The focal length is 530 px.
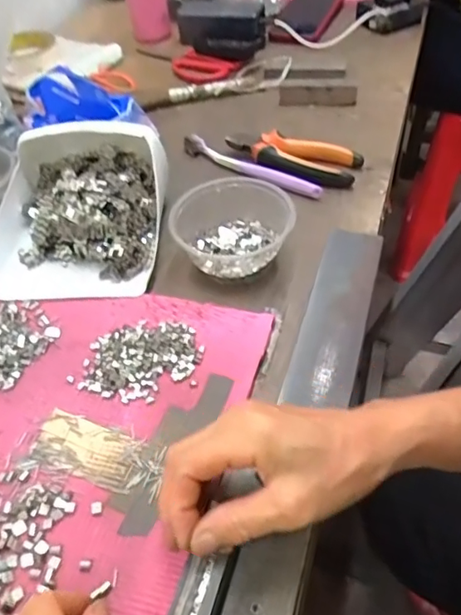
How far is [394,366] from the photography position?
113.0 cm

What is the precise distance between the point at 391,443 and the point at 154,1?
0.773 m

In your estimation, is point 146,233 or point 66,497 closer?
point 66,497

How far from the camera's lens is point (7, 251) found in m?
0.493

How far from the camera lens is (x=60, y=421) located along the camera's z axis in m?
0.384

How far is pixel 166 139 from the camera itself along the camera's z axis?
639 millimetres

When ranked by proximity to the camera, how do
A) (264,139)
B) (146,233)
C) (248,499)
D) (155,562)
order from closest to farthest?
1. (248,499)
2. (155,562)
3. (146,233)
4. (264,139)

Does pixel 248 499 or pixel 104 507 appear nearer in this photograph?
pixel 248 499

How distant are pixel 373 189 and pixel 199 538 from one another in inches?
15.20

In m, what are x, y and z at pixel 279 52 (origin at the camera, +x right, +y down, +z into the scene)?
(0.069, -0.357, 0.732)

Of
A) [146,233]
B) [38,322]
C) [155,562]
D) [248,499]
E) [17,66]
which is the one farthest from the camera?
[17,66]

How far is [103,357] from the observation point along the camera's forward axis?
41.1cm

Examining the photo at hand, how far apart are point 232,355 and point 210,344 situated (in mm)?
20

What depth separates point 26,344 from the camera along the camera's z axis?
426mm

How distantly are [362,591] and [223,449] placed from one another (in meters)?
0.819

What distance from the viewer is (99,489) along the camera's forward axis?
0.350 meters

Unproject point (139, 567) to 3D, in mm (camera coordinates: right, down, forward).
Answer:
(-53, 151, 318)

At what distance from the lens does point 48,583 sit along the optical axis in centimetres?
31.3

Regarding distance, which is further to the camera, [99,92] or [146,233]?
[99,92]

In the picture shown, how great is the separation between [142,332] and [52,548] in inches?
6.36

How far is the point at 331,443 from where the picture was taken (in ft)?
0.930

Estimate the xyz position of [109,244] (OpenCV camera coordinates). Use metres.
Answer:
(-0.109, -0.057, 0.476)

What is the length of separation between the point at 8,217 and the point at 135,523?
321 millimetres
